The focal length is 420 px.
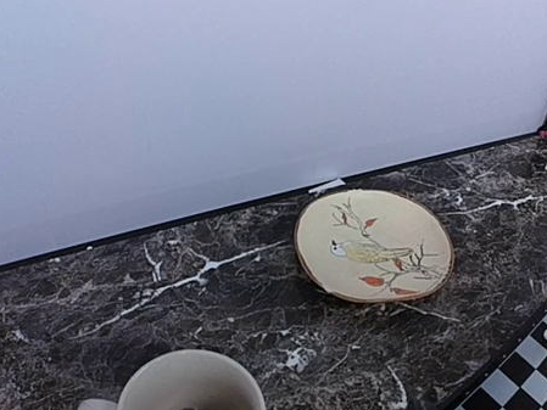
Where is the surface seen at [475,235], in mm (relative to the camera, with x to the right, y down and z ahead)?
(281, 43, 536)

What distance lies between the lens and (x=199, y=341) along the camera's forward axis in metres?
0.421

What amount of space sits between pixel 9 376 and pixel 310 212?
422 millimetres

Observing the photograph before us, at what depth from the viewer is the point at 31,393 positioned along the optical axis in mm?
361

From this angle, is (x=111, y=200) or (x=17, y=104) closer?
(x=17, y=104)

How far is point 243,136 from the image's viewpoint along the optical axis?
1.821 feet

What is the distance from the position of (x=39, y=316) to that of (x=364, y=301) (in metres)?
0.380

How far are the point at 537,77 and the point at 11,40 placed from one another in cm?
89.2

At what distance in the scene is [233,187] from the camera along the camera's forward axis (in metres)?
0.601

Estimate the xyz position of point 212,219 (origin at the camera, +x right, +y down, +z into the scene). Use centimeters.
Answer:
(-8.3, 2.0, 57.0)

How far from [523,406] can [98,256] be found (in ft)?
1.728

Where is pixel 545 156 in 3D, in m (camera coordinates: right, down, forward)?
(0.534, -0.097, 0.700)

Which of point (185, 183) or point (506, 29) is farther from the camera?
point (506, 29)

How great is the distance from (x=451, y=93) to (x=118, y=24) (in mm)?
526

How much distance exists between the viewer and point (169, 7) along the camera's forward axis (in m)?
0.417

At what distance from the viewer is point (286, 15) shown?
47.1 cm

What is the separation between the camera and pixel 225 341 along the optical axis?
0.422m

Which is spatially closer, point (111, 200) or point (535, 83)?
point (111, 200)

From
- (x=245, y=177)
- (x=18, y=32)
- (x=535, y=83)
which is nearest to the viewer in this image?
(x=18, y=32)

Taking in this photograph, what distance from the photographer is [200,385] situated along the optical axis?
0.275 meters

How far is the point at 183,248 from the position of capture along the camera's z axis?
52.7cm

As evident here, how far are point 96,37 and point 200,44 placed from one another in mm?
120

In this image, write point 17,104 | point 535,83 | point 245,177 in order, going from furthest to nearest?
point 535,83, point 245,177, point 17,104
